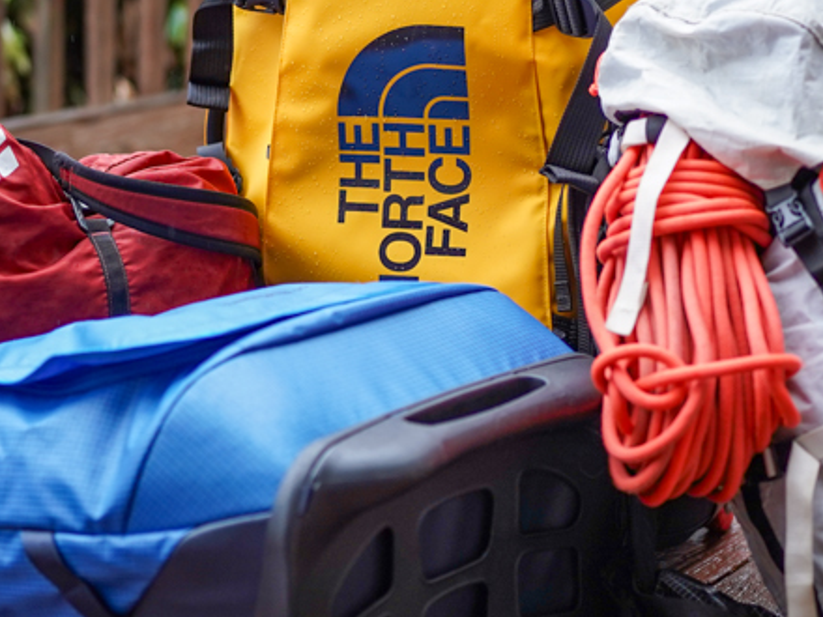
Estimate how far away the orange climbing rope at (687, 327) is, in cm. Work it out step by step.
Endpoints: (659, 139), (727, 502)
Real size: about 27.3 cm
Apparent size = sqrt((727 - 659)^2 + (502 - 139)^2) = 369 px
Focal length: about 1780 px
Distance from the camera = focal length * real size / apparent size = 1780 * 27.3 / 369 = 131.7 cm
